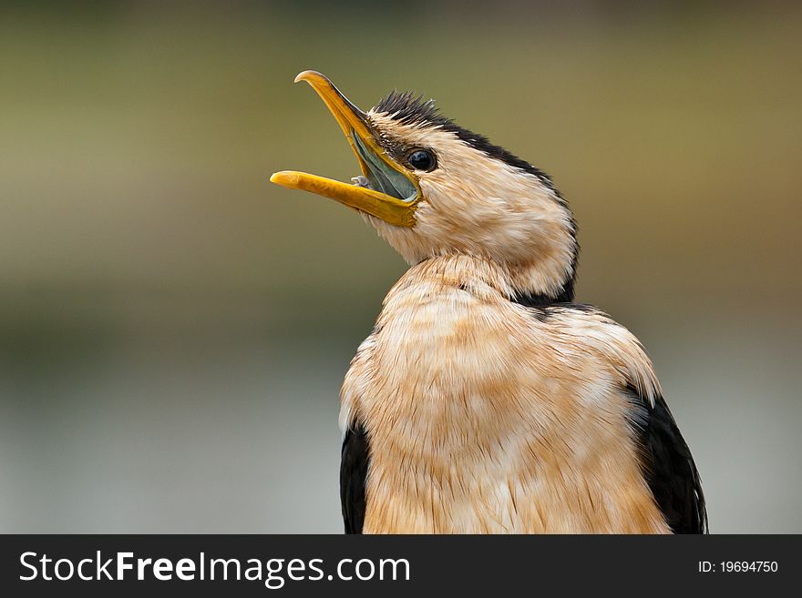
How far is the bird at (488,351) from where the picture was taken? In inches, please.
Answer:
13.8 in.
